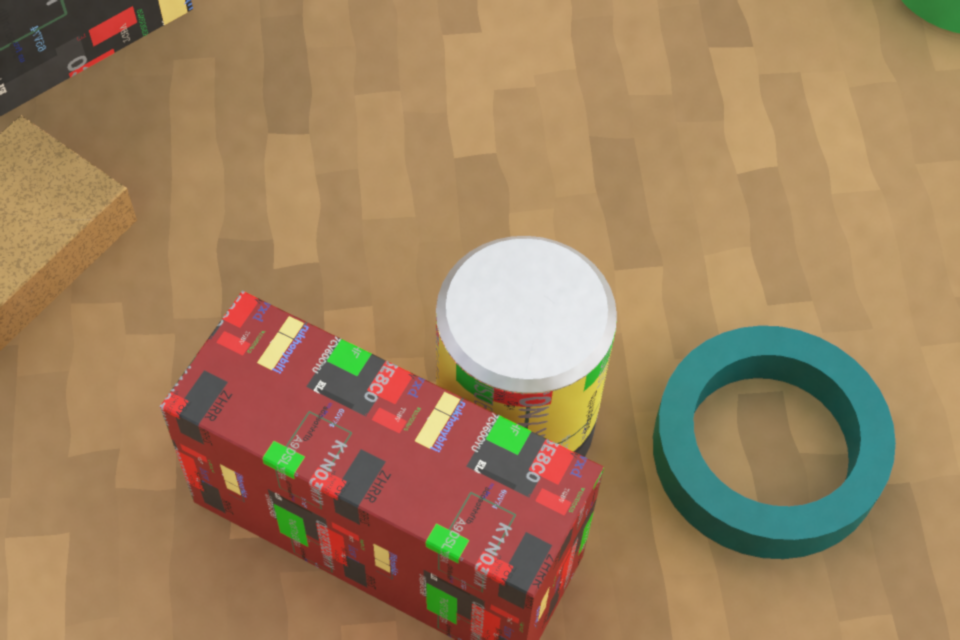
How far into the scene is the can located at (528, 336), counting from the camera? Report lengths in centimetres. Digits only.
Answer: 61.2
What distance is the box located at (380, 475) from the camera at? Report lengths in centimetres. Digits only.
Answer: 59.1
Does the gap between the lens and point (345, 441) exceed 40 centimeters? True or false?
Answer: True.
